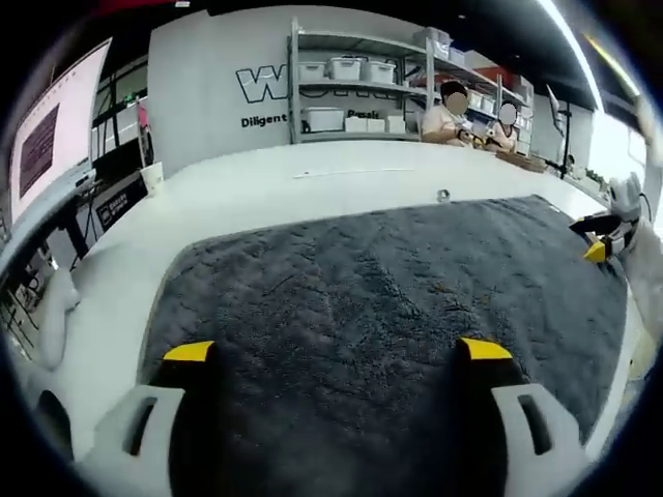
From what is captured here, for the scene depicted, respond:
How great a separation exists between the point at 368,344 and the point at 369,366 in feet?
0.047

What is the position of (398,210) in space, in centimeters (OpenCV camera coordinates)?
(7.9, -4.7, 26.6)

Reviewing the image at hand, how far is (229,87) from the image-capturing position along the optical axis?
1779 mm

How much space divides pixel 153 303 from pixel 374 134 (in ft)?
8.135

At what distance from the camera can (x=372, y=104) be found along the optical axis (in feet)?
7.886

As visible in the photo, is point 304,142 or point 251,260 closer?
point 251,260

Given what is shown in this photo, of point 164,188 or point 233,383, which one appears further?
point 164,188

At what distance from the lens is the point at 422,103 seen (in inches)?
97.59

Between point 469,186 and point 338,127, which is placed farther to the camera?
point 338,127

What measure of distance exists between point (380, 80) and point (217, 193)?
2.220 metres

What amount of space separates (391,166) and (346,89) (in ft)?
8.137

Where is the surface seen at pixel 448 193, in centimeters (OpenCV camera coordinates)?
(19.0, -9.3, 32.7)

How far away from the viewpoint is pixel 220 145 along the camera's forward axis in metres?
2.110

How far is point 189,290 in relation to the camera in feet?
0.495

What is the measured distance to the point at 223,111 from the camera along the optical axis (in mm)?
1912

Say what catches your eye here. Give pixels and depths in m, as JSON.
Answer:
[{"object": "grey towel", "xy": [394, 300], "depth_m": 0.144}, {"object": "white table", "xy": [259, 192], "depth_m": 0.350}]

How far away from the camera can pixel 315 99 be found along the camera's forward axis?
2.199 m

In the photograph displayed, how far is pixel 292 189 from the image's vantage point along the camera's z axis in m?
0.346
